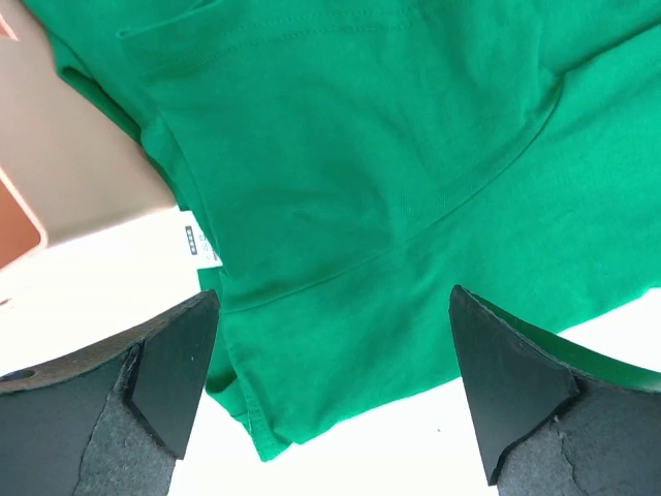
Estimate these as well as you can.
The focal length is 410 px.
[INFO] the white care label left/right of gripper: Left
[INFO] the green t-shirt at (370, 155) left/right of gripper: Right
[INFO] TCP approach distance the white care label: 55 millimetres
